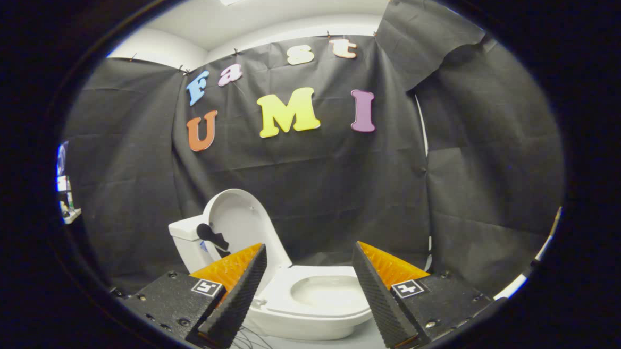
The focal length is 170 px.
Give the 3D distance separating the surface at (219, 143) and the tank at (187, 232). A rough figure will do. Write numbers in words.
Nine hundred sixty-six millimetres
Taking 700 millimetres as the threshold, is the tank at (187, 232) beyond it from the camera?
No
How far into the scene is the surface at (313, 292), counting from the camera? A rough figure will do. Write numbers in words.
Four hundred fifty-four millimetres
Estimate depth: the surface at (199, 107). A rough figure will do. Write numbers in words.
One thousand one hundred thirty-one millimetres
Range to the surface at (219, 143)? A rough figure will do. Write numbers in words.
One thousand one hundred thirteen millimetres
